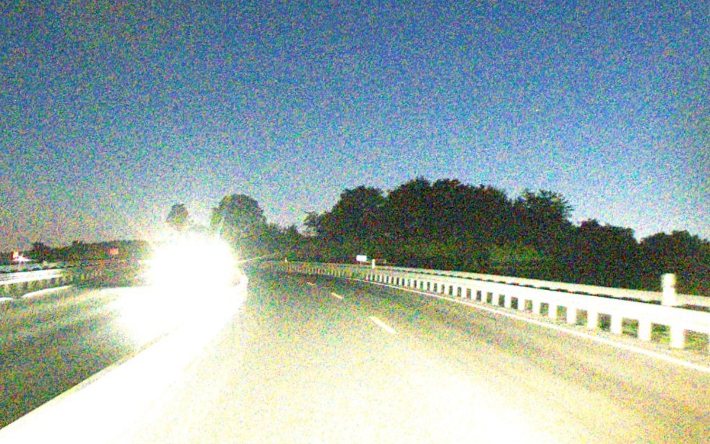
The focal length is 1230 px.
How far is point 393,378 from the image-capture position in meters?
14.8

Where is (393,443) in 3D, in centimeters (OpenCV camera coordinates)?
(31, 170, 989)

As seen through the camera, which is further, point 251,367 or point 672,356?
point 672,356

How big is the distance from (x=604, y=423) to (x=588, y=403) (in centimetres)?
152

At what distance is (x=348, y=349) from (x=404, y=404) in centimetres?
703

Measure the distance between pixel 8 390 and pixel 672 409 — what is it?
694 cm

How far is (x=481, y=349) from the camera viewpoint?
1971 cm

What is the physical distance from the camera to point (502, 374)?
1565 cm

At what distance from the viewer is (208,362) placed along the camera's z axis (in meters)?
16.8

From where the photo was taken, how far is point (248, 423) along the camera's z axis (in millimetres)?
10913

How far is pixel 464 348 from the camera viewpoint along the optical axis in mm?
19977

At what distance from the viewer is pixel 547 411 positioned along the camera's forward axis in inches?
473

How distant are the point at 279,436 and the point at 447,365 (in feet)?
22.6

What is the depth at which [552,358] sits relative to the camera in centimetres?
1812

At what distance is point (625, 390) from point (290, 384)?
383cm

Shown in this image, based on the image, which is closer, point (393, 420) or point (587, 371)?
point (393, 420)

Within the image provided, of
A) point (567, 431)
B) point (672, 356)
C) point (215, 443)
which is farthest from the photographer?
point (672, 356)

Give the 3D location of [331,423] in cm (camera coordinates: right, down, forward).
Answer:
(-21, 172, 1100)

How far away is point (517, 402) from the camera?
1276 cm

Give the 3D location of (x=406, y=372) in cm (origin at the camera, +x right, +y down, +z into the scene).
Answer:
(65, 183, 1564)

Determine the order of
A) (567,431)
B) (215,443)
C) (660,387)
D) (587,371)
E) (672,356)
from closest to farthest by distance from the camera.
1. (215,443)
2. (567,431)
3. (660,387)
4. (587,371)
5. (672,356)

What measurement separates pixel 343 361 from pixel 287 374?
2.10 meters
